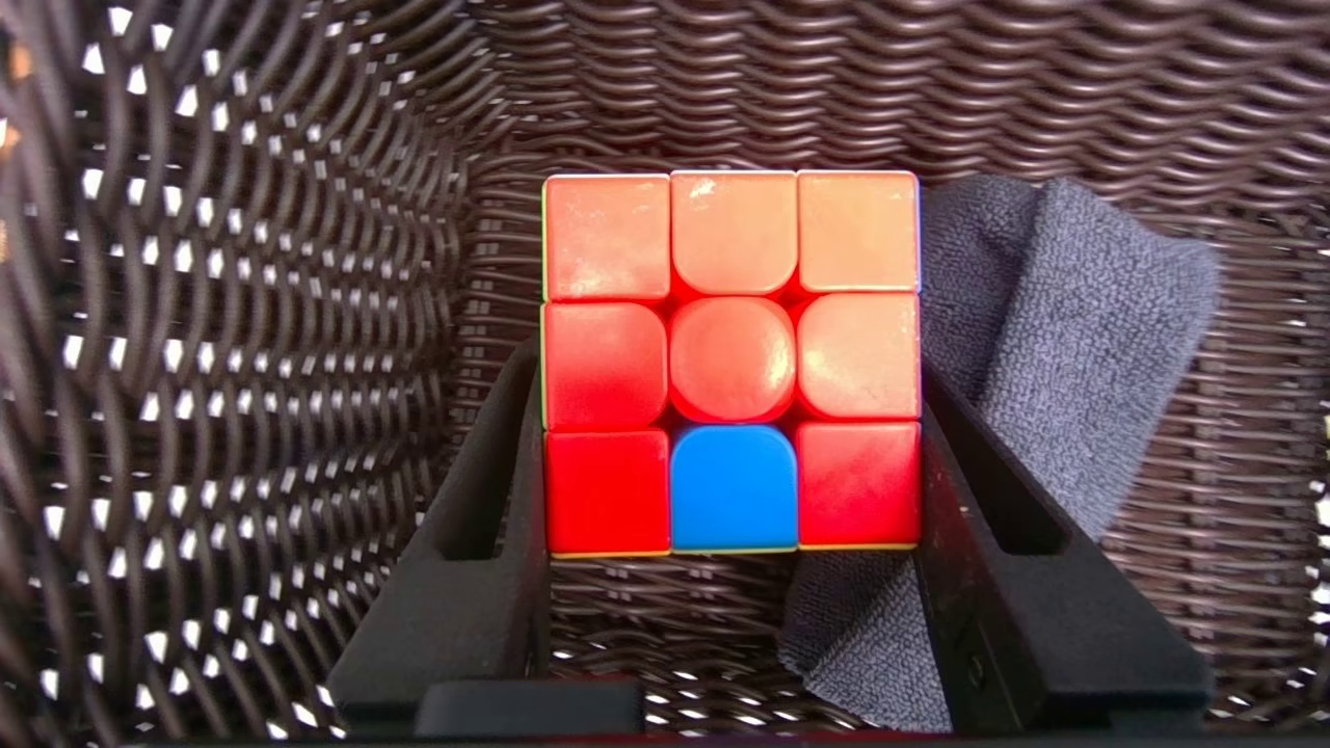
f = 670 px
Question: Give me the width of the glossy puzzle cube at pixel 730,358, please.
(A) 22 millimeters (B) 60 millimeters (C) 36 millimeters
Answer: (B) 60 millimeters

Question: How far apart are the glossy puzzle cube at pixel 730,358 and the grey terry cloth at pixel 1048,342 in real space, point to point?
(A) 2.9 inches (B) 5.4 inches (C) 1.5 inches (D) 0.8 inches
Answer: (A) 2.9 inches

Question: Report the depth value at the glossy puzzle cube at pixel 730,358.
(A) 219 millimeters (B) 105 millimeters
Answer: (B) 105 millimeters

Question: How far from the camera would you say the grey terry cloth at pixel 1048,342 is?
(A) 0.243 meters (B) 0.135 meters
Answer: (B) 0.135 meters

